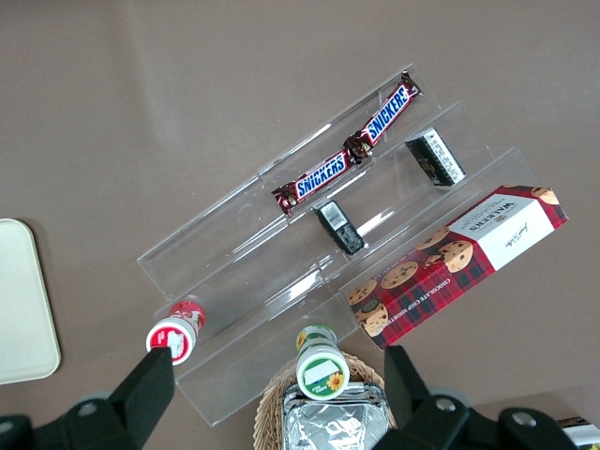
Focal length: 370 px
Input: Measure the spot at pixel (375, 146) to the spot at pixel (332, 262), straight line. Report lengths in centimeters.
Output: About 19.2 cm.
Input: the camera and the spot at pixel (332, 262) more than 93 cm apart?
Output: No.
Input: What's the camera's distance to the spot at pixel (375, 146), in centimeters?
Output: About 55.8 cm.
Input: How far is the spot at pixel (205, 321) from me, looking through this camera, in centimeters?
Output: About 57.5 cm.
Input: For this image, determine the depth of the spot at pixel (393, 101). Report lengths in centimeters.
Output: About 51.9 cm.
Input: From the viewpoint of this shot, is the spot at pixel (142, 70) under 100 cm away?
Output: Yes.
